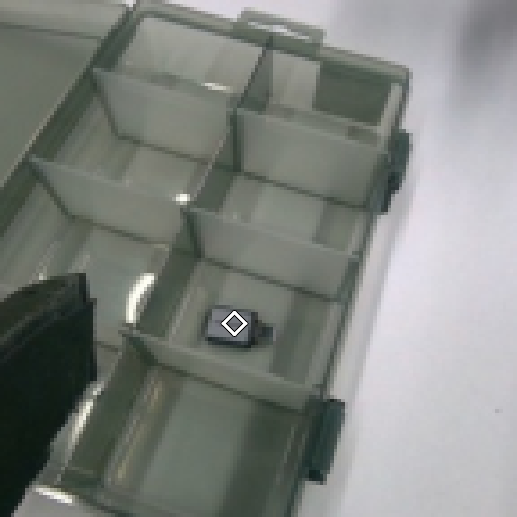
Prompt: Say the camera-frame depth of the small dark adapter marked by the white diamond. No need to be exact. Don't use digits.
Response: nineteen centimetres

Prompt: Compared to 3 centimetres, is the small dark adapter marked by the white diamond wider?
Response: no

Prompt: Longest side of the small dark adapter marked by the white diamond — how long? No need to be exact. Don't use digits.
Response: three centimetres

